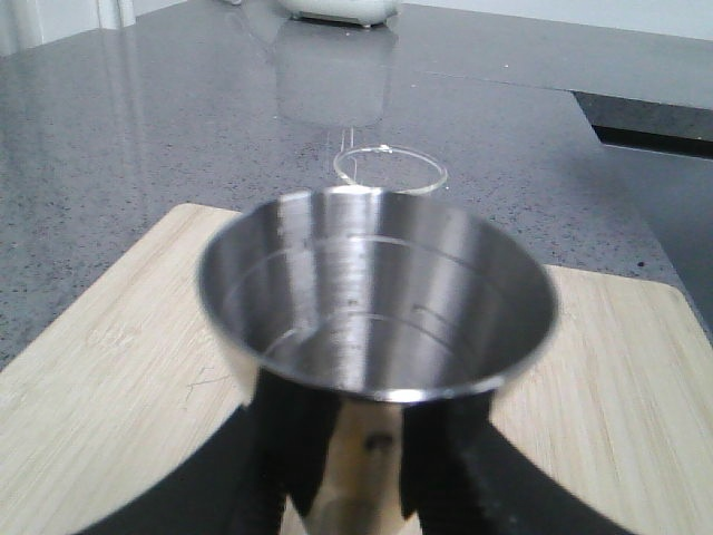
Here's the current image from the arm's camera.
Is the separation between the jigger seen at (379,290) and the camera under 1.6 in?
no
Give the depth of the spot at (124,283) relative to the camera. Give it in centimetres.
Approximately 25.0 cm.
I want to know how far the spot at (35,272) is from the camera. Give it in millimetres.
Its depth is about 280 mm.
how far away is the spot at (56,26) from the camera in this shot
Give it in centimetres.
Approximately 67.3 cm.
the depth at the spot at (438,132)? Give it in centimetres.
Its depth is about 52.4 cm.
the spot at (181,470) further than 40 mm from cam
yes
